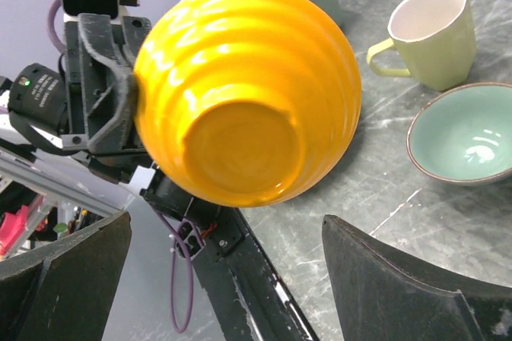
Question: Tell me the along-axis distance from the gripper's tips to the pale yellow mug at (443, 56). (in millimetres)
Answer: approximately 278 mm

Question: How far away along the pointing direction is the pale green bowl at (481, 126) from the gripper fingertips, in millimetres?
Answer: approximately 197 mm

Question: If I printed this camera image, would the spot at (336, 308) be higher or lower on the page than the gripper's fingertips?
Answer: lower

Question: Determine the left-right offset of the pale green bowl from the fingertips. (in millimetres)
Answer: right 274 mm

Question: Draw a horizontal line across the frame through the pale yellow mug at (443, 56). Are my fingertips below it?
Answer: yes

